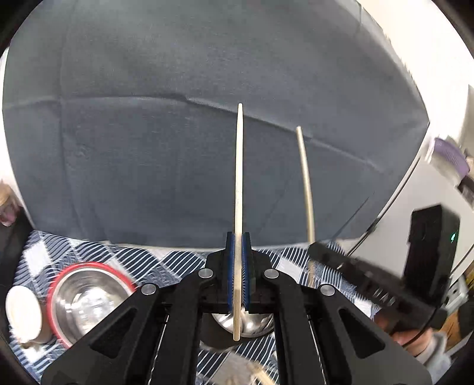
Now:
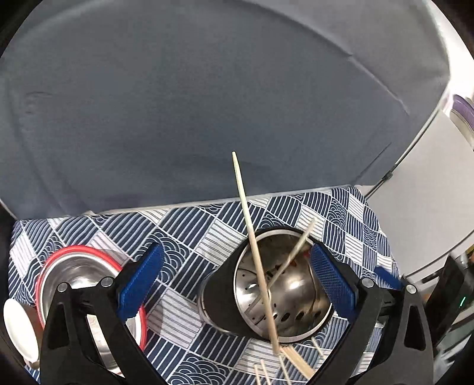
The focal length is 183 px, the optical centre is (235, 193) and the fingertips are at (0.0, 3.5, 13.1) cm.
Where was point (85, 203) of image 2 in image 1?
[105, 233]
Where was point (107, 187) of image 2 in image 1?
[126, 225]
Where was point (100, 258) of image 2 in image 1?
[116, 275]
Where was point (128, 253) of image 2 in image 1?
[136, 278]
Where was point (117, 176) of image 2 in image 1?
[134, 216]
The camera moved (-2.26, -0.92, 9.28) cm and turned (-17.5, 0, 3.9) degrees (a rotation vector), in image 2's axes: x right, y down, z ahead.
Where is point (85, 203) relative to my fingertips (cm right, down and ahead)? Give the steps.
Same point in image 1: (105, 233)
Lens distortion: too large to triangulate
Estimated depth ≈ 22.4 cm
Right of the camera ≈ -24.7 cm
Down from the camera ≈ 1.6 cm
From the fingertips = (right, down, depth) − fingertips = (-24.7, 1.6, 22.4) − (0.0, 3.5, 13.1) = (-24.7, -1.9, 9.3) cm
Would closing now pinch that exact spot? no
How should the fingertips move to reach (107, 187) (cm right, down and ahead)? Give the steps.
Same point in image 1: (126, 225)
Lens distortion: too large to triangulate
Estimated depth ≈ 22.0 cm
Right of the camera ≈ -18.7 cm
Down from the camera ≈ -0.9 cm
From the fingertips = (right, down, depth) − fingertips = (-18.7, -0.9, 22.0) − (0.0, 3.5, 13.1) = (-18.7, -4.4, 8.9) cm
Would closing now pinch that exact spot? no
